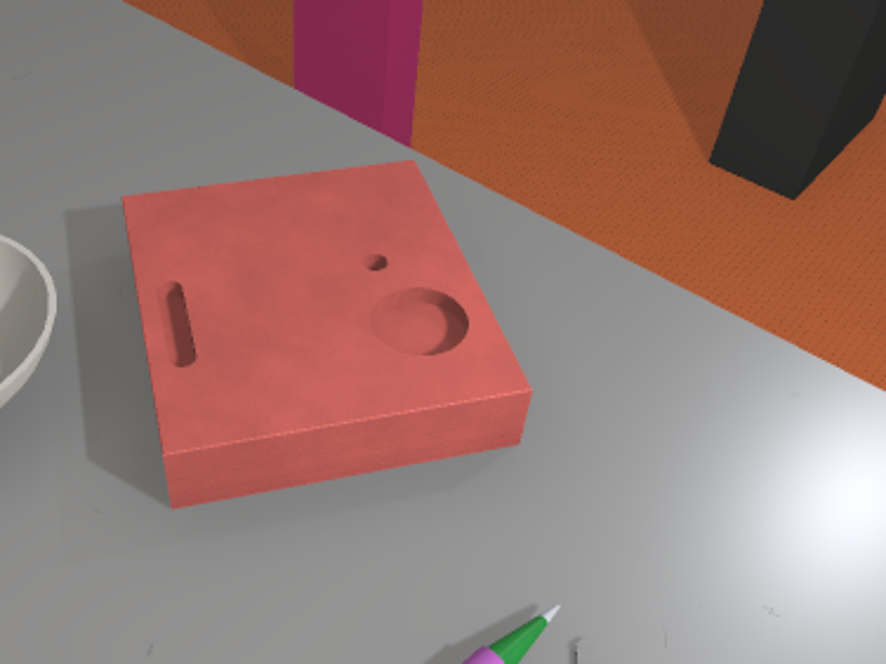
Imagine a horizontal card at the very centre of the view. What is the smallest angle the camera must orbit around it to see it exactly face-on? Approx. 46 degrees
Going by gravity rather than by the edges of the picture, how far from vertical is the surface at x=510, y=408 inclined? Approx. 0 degrees
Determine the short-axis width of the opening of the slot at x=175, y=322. Approx. 1.1 centimeters
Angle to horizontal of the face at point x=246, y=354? Approx. 0 degrees
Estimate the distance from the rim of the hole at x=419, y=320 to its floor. Approx. 0.9 centimeters
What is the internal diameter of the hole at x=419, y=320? Approx. 4.2 centimeters
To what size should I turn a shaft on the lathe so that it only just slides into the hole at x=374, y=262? Approx. 1.2 centimeters
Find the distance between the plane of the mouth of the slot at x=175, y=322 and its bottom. Approx. 0.9 centimeters
